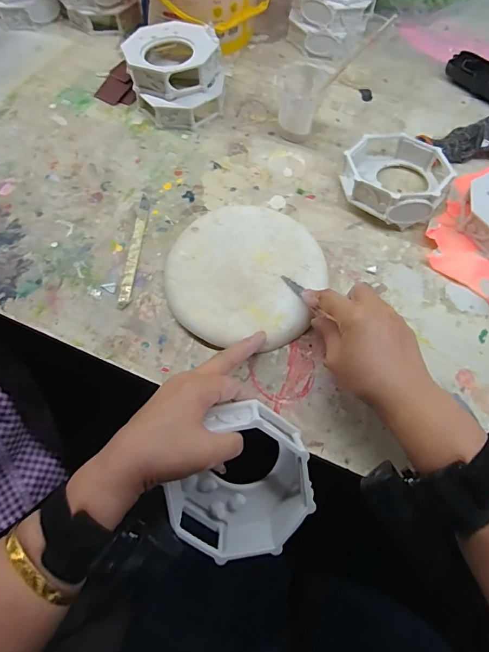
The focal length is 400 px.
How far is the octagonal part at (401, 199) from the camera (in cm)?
47.2
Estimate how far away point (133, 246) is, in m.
0.437
